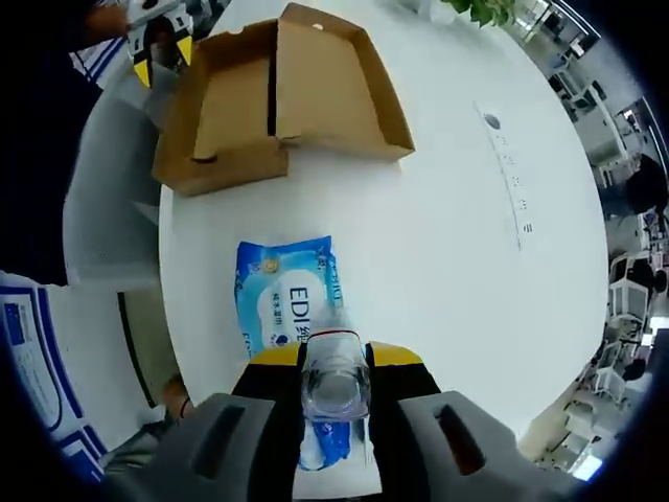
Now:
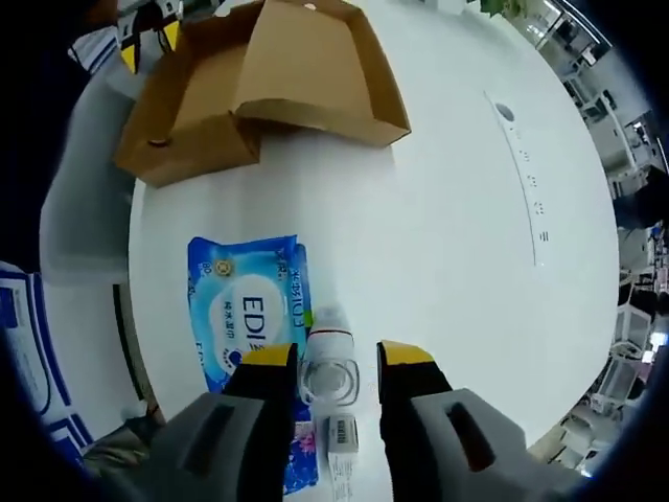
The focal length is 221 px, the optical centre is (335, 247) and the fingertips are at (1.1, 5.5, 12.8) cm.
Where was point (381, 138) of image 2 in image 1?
[391, 156]
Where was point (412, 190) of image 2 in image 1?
[416, 197]
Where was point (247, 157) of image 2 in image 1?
[278, 171]
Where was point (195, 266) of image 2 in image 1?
[245, 266]
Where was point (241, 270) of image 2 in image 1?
[286, 266]
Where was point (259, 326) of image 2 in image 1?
[304, 311]
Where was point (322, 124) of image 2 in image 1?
[347, 148]
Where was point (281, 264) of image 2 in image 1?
[321, 259]
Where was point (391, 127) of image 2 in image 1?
[400, 148]
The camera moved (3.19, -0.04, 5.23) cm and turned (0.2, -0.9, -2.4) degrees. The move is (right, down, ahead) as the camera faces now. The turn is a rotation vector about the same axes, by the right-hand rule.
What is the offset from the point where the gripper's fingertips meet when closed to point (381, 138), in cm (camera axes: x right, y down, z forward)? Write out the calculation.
Match in image 1: (391, 156)
Lens distortion: too large to triangulate
Estimated depth ~ 19.2 cm
Right of the camera ~ 4.5 cm
Down from the camera ~ -10.6 cm
Offset = (right, down, depth) - fingertips = (4.5, -10.6, 19.2) - (1.1, 5.5, 12.8) = (3.4, -16.1, 6.4) cm
Would closing now pinch that exact spot? no
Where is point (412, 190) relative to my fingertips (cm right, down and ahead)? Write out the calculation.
Match in image 1: (416, 197)
Lens distortion: small
Corrected for the turn = (416, 197) rotated by (-0.2, 0.9, 2.4) degrees = (422, 201)
Shift in y = 201 - 190 = 11 px
Pixels from centre = 201 - 247 = -46 px
Depth = (focal length * move down - pixels from centre * move ahead) / shift = (221 * (-0.04) - (-46) * 5.23) / 11 = (-8.84 - (-240.58)) / 11 = 231.74 / 11 = 21.1 cm
Right of the camera ~ 7.9 cm
Down from the camera ~ -5.8 cm
Offset = (right, down, depth) - fingertips = (7.9, -5.8, 21.1) - (1.1, 5.5, 12.8) = (6.8, -11.3, 8.3) cm
Would closing now pinch that exact spot? no
